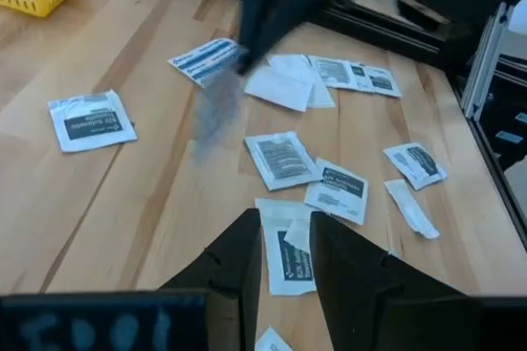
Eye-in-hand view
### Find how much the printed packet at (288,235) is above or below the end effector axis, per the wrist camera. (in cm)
down by 7

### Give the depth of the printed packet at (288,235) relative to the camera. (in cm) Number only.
24

